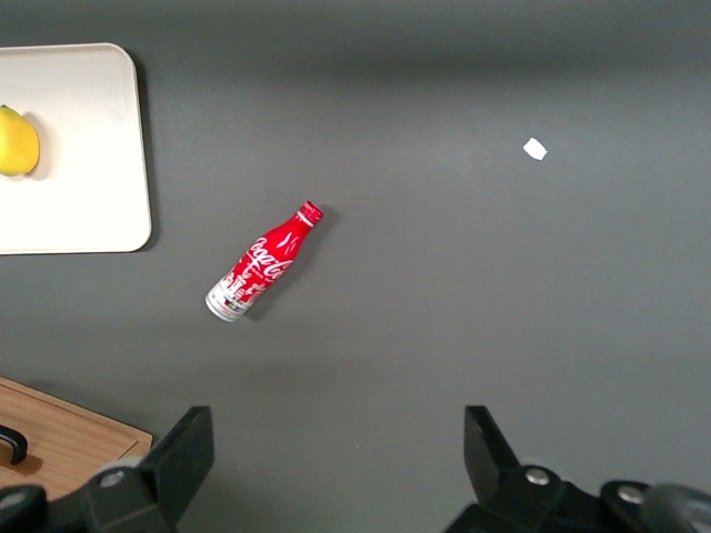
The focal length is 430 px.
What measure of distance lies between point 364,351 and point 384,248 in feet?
0.478

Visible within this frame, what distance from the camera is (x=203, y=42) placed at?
54.7 centimetres

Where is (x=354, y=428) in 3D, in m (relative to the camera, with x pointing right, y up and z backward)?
(-0.008, -0.229, -0.608)

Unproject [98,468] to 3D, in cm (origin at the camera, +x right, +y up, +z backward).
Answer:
(-33.7, -25.9, -54.5)

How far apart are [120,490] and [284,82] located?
1.777 feet

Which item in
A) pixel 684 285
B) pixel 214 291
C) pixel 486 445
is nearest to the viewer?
pixel 486 445

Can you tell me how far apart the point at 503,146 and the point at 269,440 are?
1.701ft

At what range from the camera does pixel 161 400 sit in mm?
613

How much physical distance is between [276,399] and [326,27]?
0.502m

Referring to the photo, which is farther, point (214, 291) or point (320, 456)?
point (320, 456)

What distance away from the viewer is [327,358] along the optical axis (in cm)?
59.7

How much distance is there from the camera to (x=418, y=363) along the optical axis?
0.592 metres

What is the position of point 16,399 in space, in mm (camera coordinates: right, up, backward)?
(-484, -186, -596)

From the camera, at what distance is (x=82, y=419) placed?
0.598 metres

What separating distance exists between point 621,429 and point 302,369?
454 mm

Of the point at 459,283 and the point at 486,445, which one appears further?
the point at 459,283

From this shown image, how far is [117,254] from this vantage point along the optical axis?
0.588 m

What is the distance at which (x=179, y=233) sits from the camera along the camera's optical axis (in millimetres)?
582

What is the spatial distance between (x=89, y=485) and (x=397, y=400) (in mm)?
534

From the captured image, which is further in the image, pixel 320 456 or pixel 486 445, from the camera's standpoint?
pixel 320 456

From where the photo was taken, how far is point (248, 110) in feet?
1.827

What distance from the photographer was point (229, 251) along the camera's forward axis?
58.3cm

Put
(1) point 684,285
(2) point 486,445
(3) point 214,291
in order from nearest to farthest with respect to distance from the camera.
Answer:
(2) point 486,445
(3) point 214,291
(1) point 684,285
